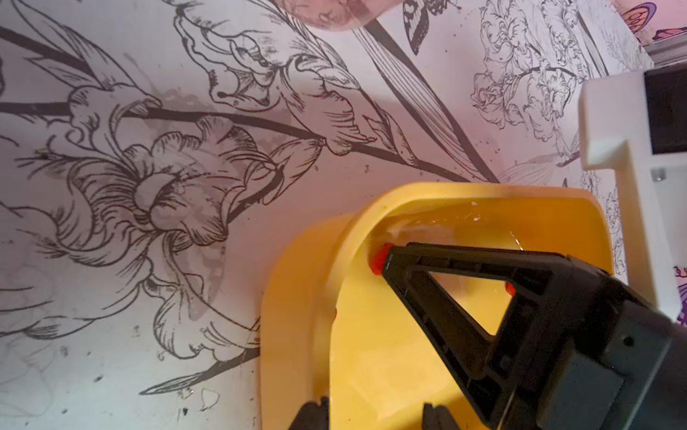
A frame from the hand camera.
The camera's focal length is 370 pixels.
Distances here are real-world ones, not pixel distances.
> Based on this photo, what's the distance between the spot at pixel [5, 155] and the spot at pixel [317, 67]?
roughly 119 millimetres
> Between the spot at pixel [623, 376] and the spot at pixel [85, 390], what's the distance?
roughly 168 millimetres
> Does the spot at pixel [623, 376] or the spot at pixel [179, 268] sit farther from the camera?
the spot at pixel [179, 268]
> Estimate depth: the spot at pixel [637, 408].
roughly 110 millimetres
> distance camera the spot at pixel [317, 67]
roughly 182 millimetres
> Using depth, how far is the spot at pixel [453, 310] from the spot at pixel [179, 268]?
roughly 107 millimetres
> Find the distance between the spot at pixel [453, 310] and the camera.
roughly 148 millimetres
